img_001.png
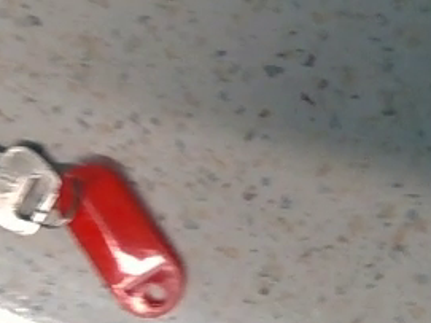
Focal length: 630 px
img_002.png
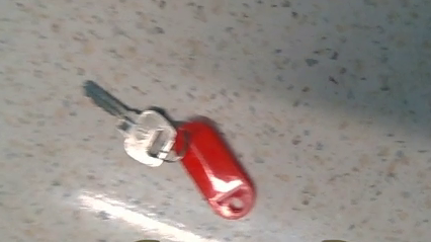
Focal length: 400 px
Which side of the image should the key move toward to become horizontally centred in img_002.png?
Right.
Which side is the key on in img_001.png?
Left.
